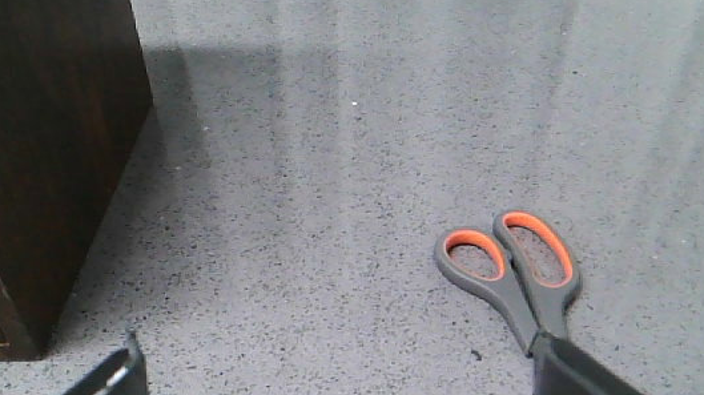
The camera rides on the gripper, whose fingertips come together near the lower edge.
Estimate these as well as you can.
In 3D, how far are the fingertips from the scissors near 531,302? 25.8 centimeters
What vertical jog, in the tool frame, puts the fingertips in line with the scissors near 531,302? 9.9 centimeters down
